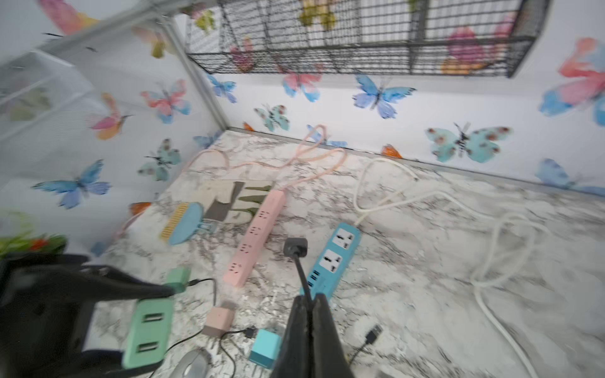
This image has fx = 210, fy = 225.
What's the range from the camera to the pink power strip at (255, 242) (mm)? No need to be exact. About 467 mm.
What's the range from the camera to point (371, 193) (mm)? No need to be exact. About 508 mm.
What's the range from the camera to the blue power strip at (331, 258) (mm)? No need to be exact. About 403 mm.
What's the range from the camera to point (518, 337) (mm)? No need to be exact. About 302 mm.
